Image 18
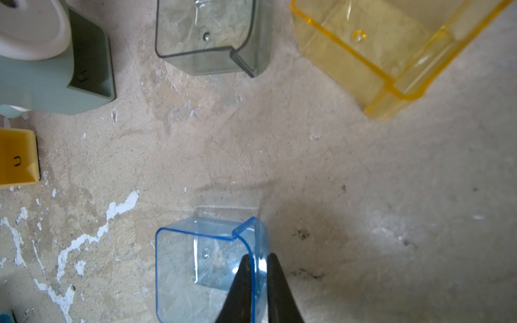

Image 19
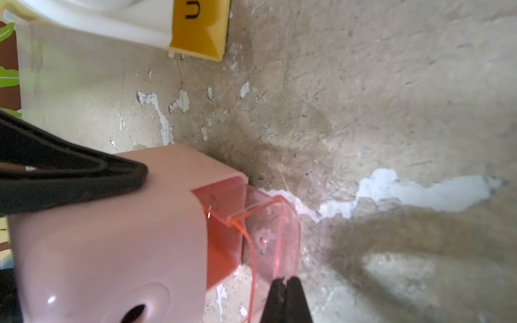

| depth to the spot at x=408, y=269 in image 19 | 3 inches |
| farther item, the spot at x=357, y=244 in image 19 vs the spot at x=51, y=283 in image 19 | the spot at x=357, y=244 in image 19 |
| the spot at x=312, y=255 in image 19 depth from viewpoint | 4 inches |
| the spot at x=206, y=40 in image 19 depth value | 5 inches |
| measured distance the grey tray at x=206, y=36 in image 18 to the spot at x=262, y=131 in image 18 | 3 inches |
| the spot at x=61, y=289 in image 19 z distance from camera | 3 inches |
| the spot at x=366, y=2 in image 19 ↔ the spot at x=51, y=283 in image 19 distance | 5 inches |
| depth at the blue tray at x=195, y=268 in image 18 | 5 inches |
